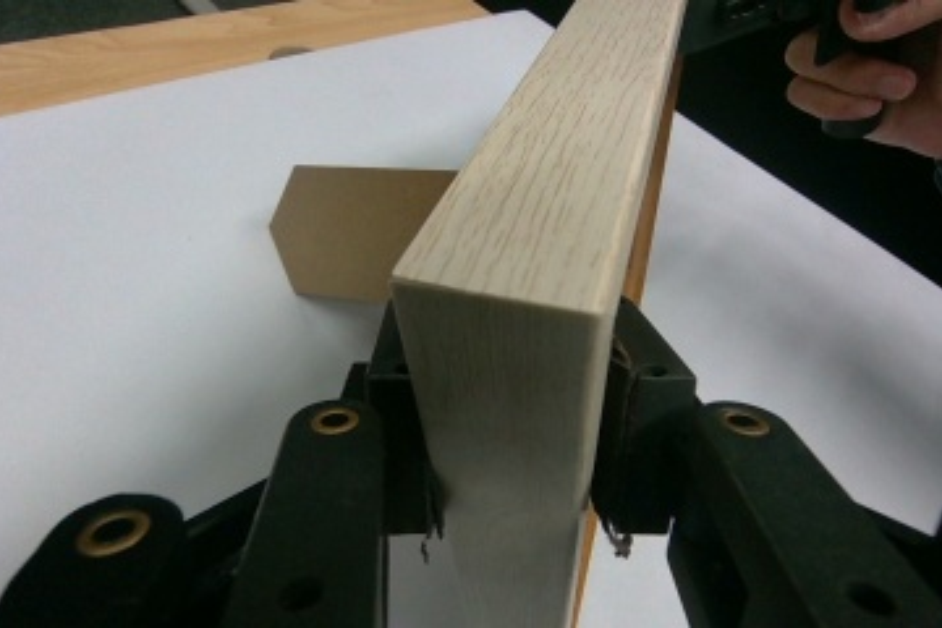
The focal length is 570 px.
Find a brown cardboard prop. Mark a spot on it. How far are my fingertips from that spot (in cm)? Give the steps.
Where the fingertips would meet: at (501, 352), depth ≈ 11.4 cm
Brown cardboard prop: at (349, 228), depth ≈ 25.3 cm
Forward = object depth − fingertip depth = 25.3 − 11.4 = 13.9 cm
Right of the fingertips ≈ -5.6 cm
Down from the fingertips ≈ -4.6 cm
Total distance = √(forward² + right² + down²) = √(13.9² + (-5.6)² + (-4.6)²) = 15.7 cm
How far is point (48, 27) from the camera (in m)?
1.355
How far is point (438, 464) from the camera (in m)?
0.080
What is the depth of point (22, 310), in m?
0.236
